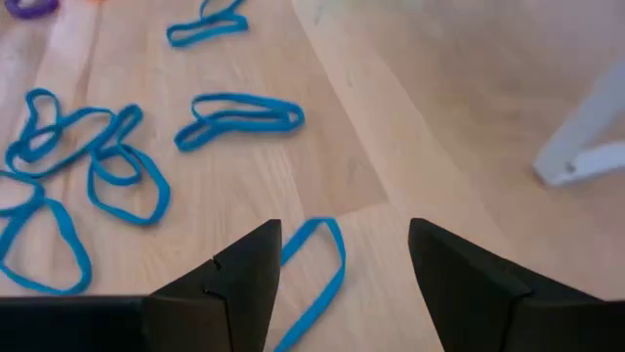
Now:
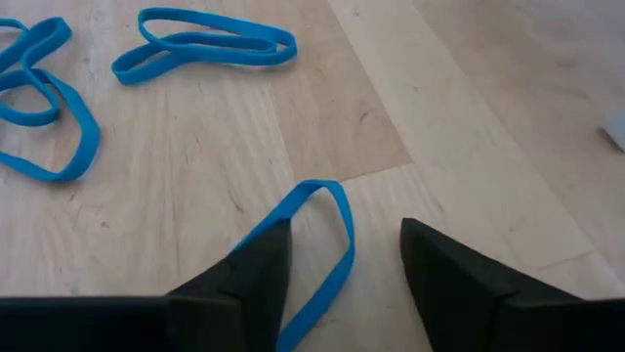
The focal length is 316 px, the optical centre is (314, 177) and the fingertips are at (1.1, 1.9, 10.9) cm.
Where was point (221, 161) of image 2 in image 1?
[253, 205]
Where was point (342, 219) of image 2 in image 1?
[338, 245]
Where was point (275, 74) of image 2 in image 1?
[289, 137]
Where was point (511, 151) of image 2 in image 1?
[464, 189]
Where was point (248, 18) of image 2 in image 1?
[268, 94]
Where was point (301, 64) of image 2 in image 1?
[307, 128]
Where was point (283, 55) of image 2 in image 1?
[294, 122]
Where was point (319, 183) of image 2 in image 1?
[322, 219]
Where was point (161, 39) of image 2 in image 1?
[206, 116]
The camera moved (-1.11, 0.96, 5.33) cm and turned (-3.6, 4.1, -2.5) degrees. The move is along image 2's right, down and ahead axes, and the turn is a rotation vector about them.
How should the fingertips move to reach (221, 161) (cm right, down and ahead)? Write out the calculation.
In image 1: (253, 205)
Lens distortion: small
With the camera's turn undone = (253, 205) rotated by (3.6, -4.1, 2.5) degrees = (229, 182)
Shift in y = 182 - 161 = 21 px
Pixels from centre = 182 - 177 = 5 px
Depth = (focal length * move down - pixels from centre * move ahead) / shift = (316 * 0.96 - 5 * 5.33) / 21 = (303.36 - 26.65) / 21 = 276.71 / 21 = 13.2 cm
Right of the camera = (x - centre x) * depth / focal length = (221 - 314) * 13.2 / 316 = -3.9 cm
Down from the camera = (y - centre y) * depth / focal length = (161 - 177) * 13.2 / 316 = -0.7 cm
Offset = (right, down, depth) - fingertips = (-3.9, -0.7, 13.2) - (1.1, 1.9, 10.9) = (-5.0, -2.6, 2.3) cm
If I closed now, would that point be between the fingertips? no
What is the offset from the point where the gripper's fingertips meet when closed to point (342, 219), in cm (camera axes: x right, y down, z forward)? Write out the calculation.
In image 1: (338, 245)
Lens distortion: small
With the camera's turn undone = (338, 245) rotated by (3.6, -4.1, 2.5) degrees = (313, 225)
Shift in x = 313 - 342 = -29 px
Pixels from centre = 313 - 314 = -1 px
Depth = (focal length * move right - pixels from centre * move ahead) / shift = (316 * (-1.11) - (-1) * 5.33) / (-29) = (-350.76 - (-5.33)) / (-29) = -345.43 / (-29) = 11.9 cm
Right of the camera = (x - centre x) * depth / focal length = (342 - 314) * 11.9 / 316 = 1.1 cm
Down from the camera = (y - centre y) * depth / focal length = (219 - 177) * 11.9 / 316 = 1.6 cm
Offset = (right, down, depth) - fingertips = (1.1, 1.6, 11.9) - (1.1, 1.9, 10.9) = (0.0, -0.3, 1.0) cm
If I closed now, would that point be between the fingertips? maybe
